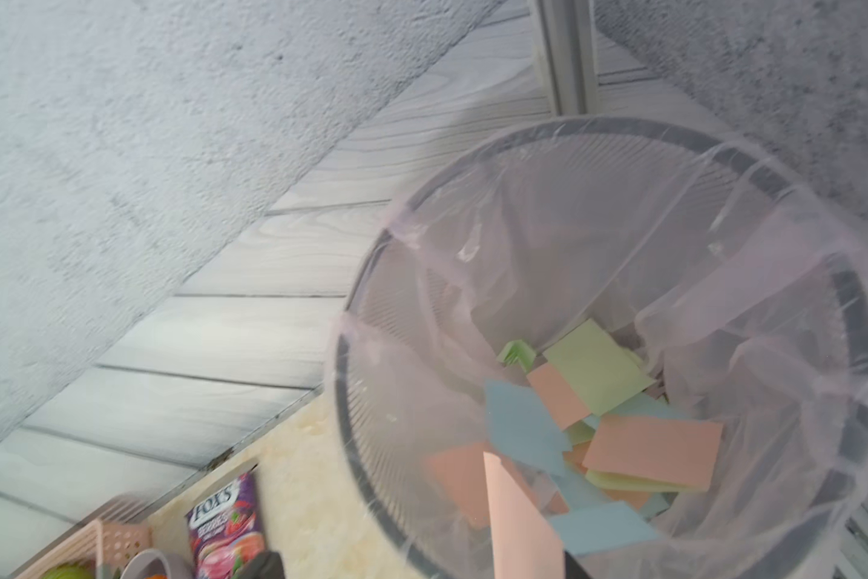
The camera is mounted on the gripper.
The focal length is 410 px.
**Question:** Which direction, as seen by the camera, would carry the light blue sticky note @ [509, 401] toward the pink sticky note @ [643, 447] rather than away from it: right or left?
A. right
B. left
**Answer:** A

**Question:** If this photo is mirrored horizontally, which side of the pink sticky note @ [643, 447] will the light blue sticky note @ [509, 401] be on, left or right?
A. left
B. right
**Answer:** B

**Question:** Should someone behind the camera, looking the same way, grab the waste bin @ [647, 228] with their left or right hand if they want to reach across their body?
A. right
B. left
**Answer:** B

